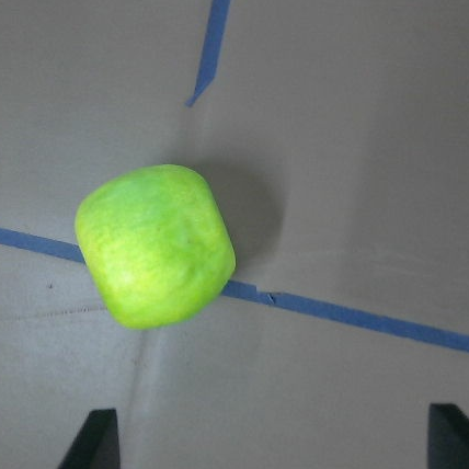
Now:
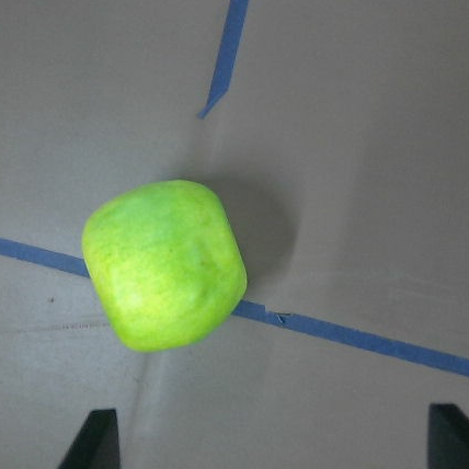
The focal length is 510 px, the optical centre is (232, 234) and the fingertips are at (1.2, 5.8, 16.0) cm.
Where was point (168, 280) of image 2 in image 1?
[157, 257]
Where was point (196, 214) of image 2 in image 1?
[183, 194]
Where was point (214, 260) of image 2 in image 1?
[200, 238]
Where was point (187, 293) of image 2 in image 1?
[176, 269]
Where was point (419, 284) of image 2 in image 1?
[404, 261]
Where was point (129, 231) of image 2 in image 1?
[119, 212]
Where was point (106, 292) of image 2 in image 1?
[99, 270]
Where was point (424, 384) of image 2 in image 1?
[412, 357]
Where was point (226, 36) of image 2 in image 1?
[211, 27]
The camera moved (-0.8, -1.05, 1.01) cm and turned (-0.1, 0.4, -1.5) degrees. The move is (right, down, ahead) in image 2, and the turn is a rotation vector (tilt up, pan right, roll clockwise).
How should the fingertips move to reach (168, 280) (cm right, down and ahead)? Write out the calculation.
Same point in image 1: (157, 257)
Lens distortion: small
Without the rotation = (157, 257) rotated by (0.1, -0.4, 1.5) degrees = (153, 254)
Shift in y = 254 - 280 = -26 px
Pixels from centre = 254 - 234 = 20 px
Depth = (focal length * move down - pixels from centre * move ahead) / shift = (510 * (-1.05) - 20 * 1.01) / (-26) = (-535.5 - 20.2) / (-26) = -555.7 / (-26) = 21.4 cm
Right of the camera = (x - centre x) * depth / focal length = (168 - 232) * 21.4 / 510 = -2.7 cm
Down from the camera = (y - centre y) * depth / focal length = (280 - 234) * 21.4 / 510 = 1.9 cm
From the fingertips = (right, down, depth) - fingertips = (-2.7, 1.9, 21.4) - (1.2, 5.8, 16.0) = (-3.9, -3.9, 5.4) cm
Would the fingertips close on that exact spot? no
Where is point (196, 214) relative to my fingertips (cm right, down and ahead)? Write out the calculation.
Same point in image 1: (183, 194)
Lens distortion: small
Without the rotation = (183, 194) rotated by (0.1, -0.4, 1.5) degrees = (180, 192)
Shift in y = 192 - 214 = -22 px
Pixels from centre = 192 - 234 = -42 px
Depth = (focal length * move down - pixels from centre * move ahead) / shift = (510 * (-1.05) - (-42) * 1.01) / (-22) = (-535.5 - (-42.42)) / (-22) = -493.08 / (-22) = 22.4 cm
Right of the camera = (x - centre x) * depth / focal length = (196 - 232) * 22.4 / 510 = -1.6 cm
Down from the camera = (y - centre y) * depth / focal length = (214 - 234) * 22.4 / 510 = -0.9 cm
From the fingertips = (right, down, depth) - fingertips = (-1.6, -0.9, 22.4) - (1.2, 5.8, 16.0) = (-2.8, -6.7, 6.4) cm
Would the fingertips close on that exact spot? no
